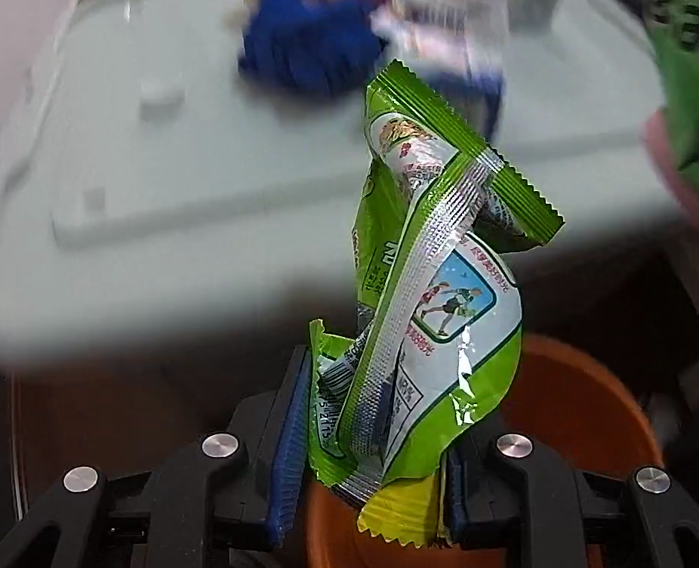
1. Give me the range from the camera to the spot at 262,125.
0.288 meters
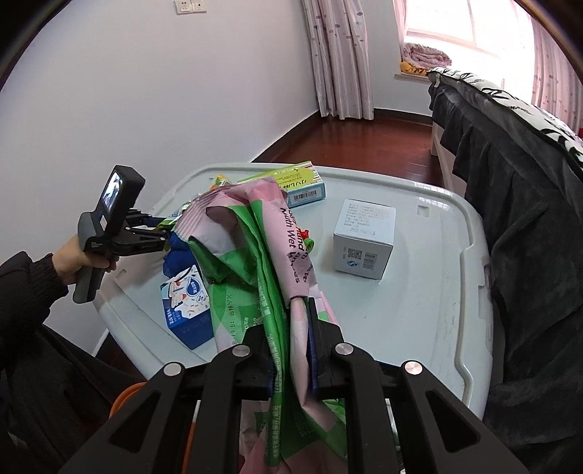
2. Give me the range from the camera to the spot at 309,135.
1.536 meters
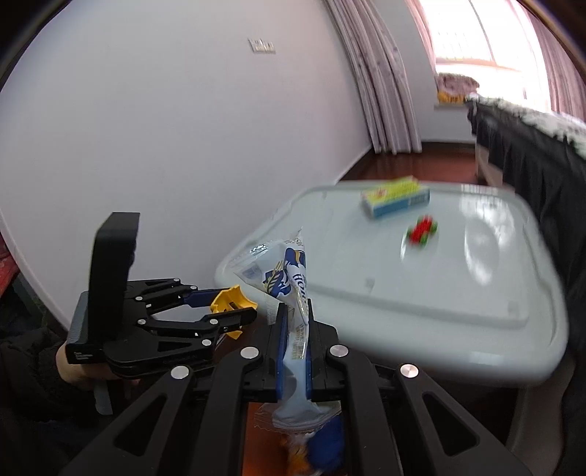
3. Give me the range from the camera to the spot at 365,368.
0.067 meters
